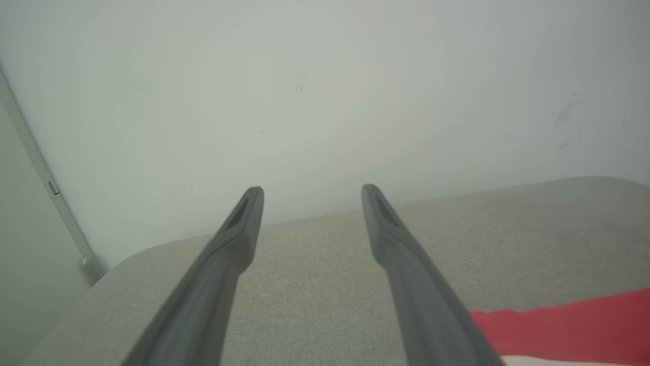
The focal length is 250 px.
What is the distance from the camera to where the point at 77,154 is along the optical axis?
1.971 ft

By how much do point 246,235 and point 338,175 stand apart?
595 millimetres

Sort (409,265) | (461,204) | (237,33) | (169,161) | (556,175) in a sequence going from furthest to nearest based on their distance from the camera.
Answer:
(556,175) → (169,161) → (237,33) → (461,204) → (409,265)

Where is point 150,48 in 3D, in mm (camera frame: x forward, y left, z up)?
(540, 388, 276)

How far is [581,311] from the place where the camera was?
0.766 feet

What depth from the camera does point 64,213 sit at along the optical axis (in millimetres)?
630

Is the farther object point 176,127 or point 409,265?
point 176,127

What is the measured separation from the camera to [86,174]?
0.620m

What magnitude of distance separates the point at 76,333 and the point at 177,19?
23.11 inches

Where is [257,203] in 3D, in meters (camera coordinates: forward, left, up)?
(0.095, 0.025, -0.011)

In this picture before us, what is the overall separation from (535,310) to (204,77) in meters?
0.694

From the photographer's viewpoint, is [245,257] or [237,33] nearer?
[245,257]

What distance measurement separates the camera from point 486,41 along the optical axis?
0.598 metres

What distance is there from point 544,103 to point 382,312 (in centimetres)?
74.9

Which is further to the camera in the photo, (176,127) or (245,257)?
(176,127)

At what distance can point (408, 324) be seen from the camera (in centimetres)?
6.1

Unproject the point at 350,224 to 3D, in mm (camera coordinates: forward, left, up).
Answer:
(460, -48, -95)

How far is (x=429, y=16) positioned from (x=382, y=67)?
0.506 feet

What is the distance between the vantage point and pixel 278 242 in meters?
0.434

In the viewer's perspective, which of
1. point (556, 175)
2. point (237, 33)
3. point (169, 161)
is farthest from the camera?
point (556, 175)

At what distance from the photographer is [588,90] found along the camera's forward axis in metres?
0.662

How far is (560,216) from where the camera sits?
0.393 metres

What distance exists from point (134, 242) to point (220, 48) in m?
0.594
